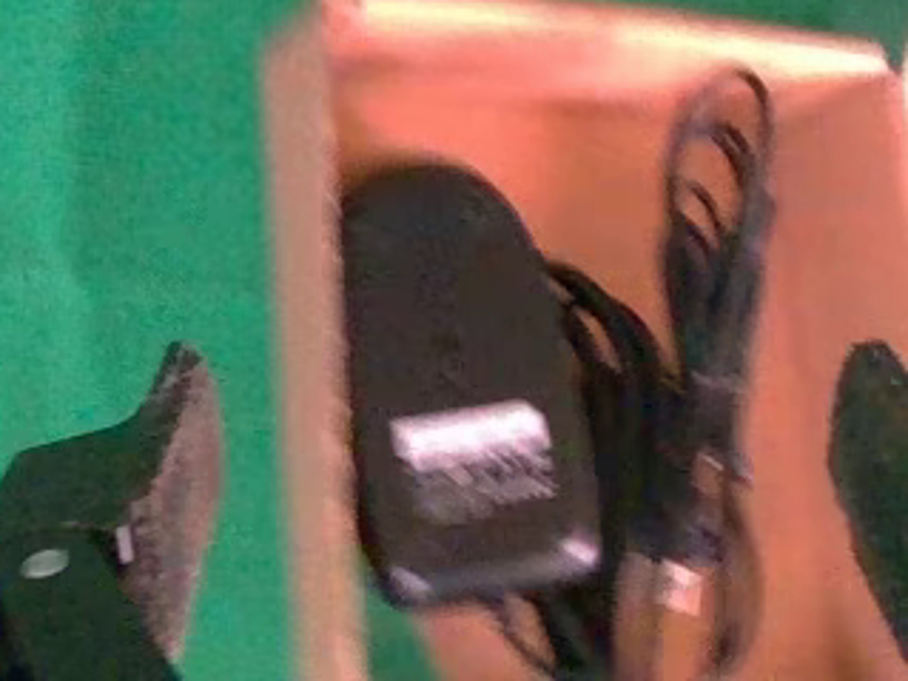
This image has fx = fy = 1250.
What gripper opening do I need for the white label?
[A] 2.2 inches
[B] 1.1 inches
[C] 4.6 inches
B
